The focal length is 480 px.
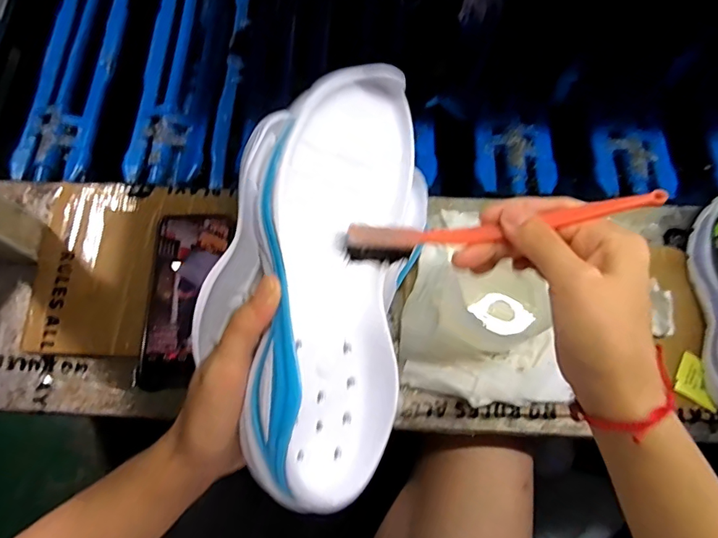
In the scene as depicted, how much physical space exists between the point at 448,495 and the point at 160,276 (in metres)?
0.355

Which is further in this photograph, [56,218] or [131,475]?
[56,218]

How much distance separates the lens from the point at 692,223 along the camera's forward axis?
49.3 centimetres

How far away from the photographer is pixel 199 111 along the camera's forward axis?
59.4 centimetres

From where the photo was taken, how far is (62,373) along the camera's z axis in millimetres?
453

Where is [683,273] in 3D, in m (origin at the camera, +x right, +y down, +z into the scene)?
(0.323, 0.005, 0.478)

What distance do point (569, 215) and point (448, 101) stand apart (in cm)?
31.6

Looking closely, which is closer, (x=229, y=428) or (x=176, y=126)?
(x=229, y=428)

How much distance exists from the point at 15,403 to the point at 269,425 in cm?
35.5

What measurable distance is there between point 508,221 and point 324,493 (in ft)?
0.569

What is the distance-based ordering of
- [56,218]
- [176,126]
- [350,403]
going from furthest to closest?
1. [176,126]
2. [56,218]
3. [350,403]

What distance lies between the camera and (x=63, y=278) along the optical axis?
18.67 inches

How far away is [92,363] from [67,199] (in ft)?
0.584

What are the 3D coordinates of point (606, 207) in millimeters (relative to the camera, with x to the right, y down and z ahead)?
(132, -33, 257)

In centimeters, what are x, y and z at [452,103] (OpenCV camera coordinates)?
(10.5, -18.6, 53.9)

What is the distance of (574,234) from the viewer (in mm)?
263

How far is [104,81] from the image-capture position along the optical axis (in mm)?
628

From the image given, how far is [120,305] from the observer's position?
1.526 ft

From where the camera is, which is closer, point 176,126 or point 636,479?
point 636,479

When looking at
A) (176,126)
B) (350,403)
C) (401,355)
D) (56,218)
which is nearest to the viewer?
(350,403)

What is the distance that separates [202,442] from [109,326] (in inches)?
10.74

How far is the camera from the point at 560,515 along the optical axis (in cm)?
84.2

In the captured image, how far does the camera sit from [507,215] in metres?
0.271
